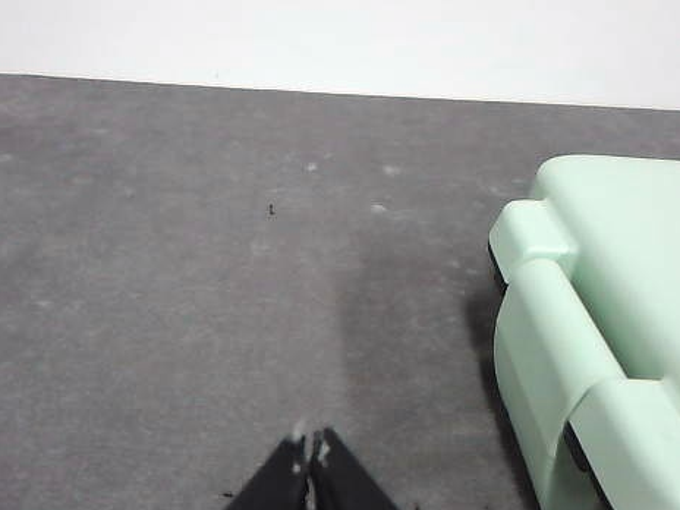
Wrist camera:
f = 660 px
distance from camera to the spot at [386, 91] in centimetres?
~70.7 centimetres.
Tell me how much more distant the spot at [386, 207] is than the spot at [629, 345]. I need it in centimetres.
~24.7 centimetres.
What depth does the camera see the spot at [164, 330] at in centimetres?
~33.4 centimetres.
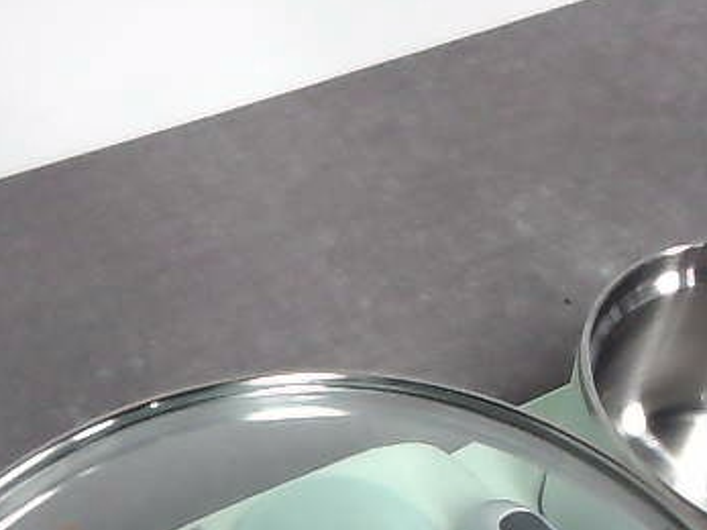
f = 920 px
distance from camera to the spot at [135, 215] in centimetres?
~61.6 centimetres.
What depth does the camera see the spot at [663, 369] at in centimetres?
~37.9 centimetres.
